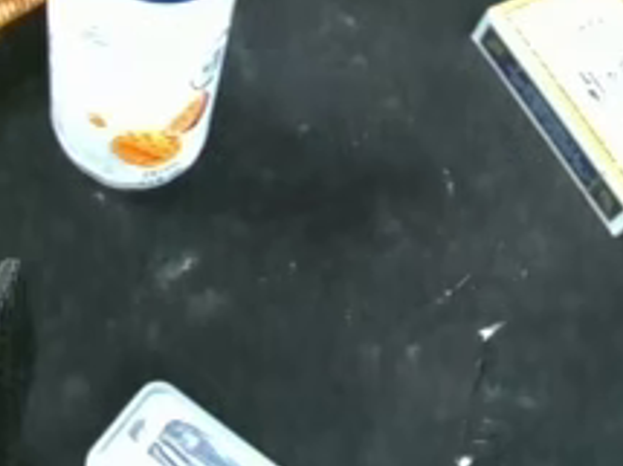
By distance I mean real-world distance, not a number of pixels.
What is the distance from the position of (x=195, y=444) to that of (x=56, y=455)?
41mm

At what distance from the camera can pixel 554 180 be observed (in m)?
0.353

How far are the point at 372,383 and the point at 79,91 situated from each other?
12.8 centimetres

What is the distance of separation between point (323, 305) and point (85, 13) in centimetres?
12.4

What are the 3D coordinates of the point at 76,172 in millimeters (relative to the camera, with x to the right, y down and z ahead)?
(-78, -20, 311)

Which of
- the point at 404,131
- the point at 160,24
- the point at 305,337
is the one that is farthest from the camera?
the point at 404,131

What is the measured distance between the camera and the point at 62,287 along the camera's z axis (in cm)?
29.3

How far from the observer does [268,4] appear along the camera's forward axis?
35.8 cm

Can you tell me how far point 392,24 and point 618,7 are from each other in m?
0.090

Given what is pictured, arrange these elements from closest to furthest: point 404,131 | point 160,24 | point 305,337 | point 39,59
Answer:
point 160,24 < point 305,337 < point 39,59 < point 404,131

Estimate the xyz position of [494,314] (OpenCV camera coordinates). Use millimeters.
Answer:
(63, 28, 323)

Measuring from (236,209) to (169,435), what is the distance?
0.084 meters

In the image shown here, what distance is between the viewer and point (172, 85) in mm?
259

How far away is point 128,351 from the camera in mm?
288

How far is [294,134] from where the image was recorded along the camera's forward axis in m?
0.337

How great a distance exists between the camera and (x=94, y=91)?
0.260 metres

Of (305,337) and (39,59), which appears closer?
(305,337)

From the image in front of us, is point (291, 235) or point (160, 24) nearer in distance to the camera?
point (160, 24)

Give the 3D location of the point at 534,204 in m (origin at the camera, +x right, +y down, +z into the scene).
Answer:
(0.082, -0.010, 0.347)

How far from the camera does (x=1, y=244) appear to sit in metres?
0.295

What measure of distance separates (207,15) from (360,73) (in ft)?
0.411

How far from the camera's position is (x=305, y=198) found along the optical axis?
0.326 meters
